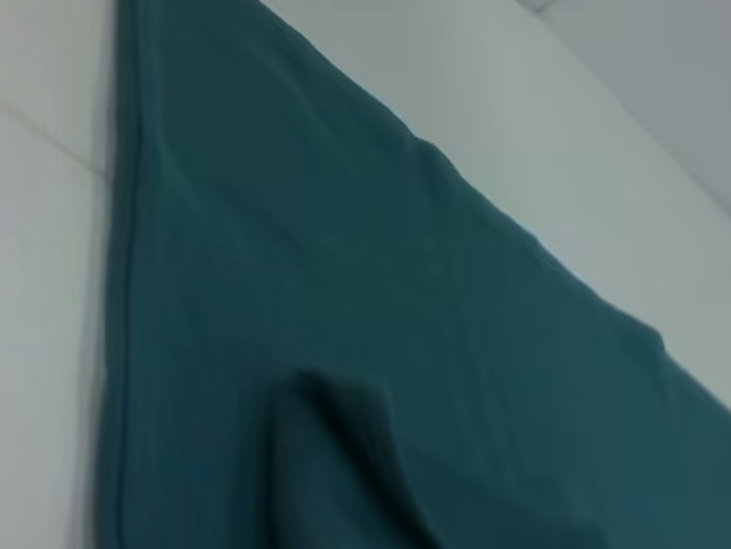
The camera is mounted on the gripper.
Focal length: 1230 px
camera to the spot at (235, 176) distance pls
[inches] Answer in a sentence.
The z-distance from the camera to the spot at (235, 176) is 16.3 in.
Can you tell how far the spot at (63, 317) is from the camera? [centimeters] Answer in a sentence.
From the lens, the spot at (63, 317) is about 29.8 cm away.
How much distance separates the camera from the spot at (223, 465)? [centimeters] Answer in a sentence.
Measured from the camera, the spot at (223, 465) is 30.8 cm away.
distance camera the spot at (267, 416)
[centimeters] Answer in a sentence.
In camera coordinates, the spot at (267, 416) has a depth of 34.0 cm.
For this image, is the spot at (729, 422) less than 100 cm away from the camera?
yes
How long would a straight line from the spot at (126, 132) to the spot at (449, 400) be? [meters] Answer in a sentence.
The distance from the spot at (126, 132) to the spot at (449, 400) is 0.155 m.
